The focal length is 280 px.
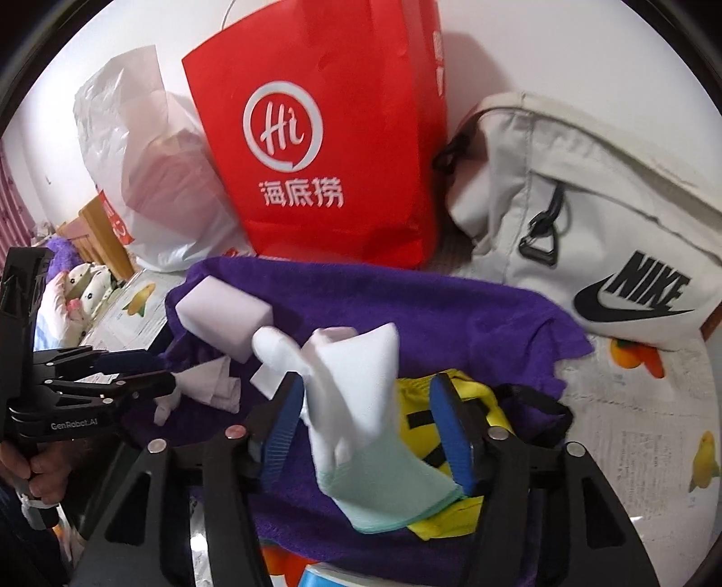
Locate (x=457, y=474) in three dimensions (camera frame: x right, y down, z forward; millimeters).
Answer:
(29, 53, 73)

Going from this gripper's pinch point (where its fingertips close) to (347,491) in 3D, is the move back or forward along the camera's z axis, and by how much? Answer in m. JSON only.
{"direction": "back", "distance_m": 0.019}

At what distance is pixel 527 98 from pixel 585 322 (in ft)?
0.595

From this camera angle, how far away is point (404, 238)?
0.235 m

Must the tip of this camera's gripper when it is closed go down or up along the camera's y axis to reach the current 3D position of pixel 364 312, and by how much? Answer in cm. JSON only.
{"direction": "up", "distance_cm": 3.2}

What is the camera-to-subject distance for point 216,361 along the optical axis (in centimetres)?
20.5

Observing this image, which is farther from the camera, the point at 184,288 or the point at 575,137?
the point at 184,288

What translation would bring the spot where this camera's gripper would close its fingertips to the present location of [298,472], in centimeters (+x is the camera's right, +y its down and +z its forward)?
(-4.6, 7.3, 2.8)

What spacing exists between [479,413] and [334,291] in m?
0.184

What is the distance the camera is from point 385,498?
110 mm

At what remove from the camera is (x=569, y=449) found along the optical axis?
0.196 feet

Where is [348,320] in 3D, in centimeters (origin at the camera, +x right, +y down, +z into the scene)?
(-1.6, 1.2, 23.9)

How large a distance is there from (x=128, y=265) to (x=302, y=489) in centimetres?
94.6

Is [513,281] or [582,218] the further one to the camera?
[513,281]

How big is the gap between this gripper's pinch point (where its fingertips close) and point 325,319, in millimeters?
123

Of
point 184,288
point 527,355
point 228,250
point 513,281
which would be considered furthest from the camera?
point 228,250

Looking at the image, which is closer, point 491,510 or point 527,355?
point 491,510

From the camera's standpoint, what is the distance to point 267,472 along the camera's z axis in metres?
0.066

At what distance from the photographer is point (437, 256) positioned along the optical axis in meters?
0.287

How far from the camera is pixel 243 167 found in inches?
9.32

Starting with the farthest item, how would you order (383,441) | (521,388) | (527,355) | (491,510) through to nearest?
(527,355)
(521,388)
(383,441)
(491,510)

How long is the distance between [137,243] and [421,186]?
1.163 ft

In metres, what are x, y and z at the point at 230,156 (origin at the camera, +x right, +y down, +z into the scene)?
(-0.140, -0.155, 0.231)

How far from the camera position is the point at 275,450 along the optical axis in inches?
2.95

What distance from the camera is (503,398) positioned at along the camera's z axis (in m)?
0.152

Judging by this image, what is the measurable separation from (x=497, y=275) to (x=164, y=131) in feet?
1.303

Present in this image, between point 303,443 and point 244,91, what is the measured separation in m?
0.285
